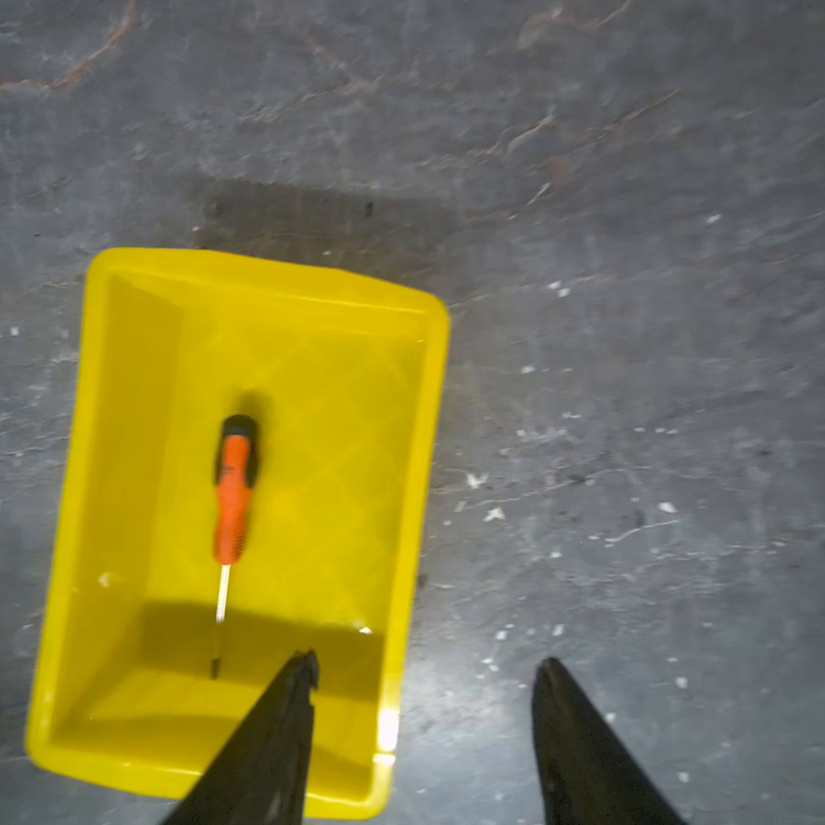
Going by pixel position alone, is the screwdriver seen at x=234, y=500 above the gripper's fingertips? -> Yes.
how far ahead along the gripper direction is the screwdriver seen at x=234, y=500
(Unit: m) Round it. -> 0.16
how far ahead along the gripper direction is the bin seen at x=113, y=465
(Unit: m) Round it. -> 0.15
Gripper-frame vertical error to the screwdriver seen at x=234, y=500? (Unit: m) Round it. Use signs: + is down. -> 0.08
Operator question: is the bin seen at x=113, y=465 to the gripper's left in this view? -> Yes.
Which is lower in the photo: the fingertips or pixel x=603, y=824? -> Pixel x=603, y=824.
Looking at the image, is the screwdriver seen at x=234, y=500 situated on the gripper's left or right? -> left
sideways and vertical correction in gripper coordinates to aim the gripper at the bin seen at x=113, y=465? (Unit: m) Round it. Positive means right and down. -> -0.16, 0.05
